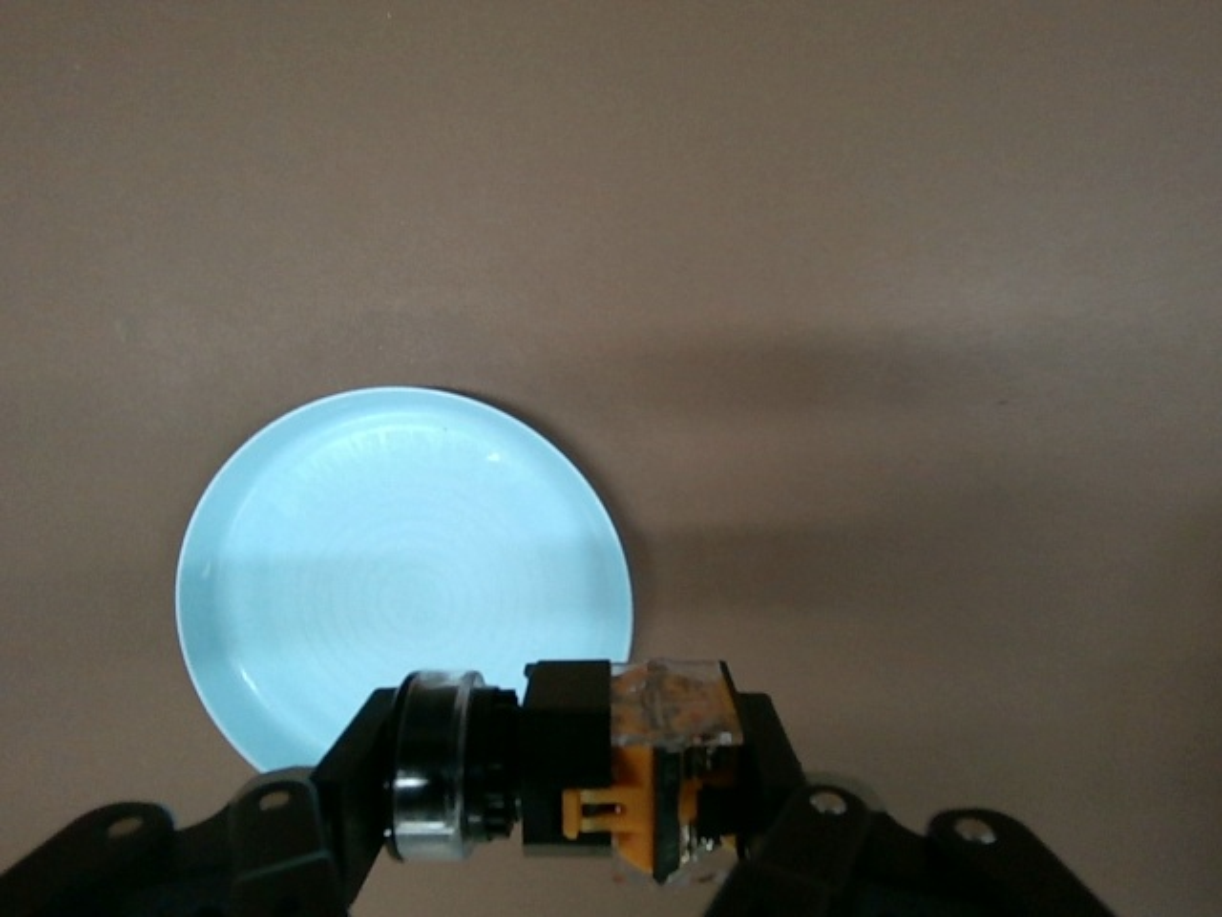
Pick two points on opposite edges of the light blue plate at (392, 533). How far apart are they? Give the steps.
Actual span ≈ 17.5 cm
Opposite edges: (180, 628), (591, 489)
Span in the image = √((591 − 180)² + (628 − 489)²) = 434 px
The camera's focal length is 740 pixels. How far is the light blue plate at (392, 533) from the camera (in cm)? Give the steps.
Distance from the camera = focal length × actual span / span in the image = 740 × 17.5 / 434 = 29.8 cm
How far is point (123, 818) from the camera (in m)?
0.103
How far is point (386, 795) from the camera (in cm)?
12.9
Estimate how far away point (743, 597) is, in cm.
32.1
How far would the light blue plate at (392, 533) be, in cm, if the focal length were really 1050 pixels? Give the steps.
Distance from the camera = focal length × actual span / span in the image = 1050 × 17.5 / 434 = 42.3 cm
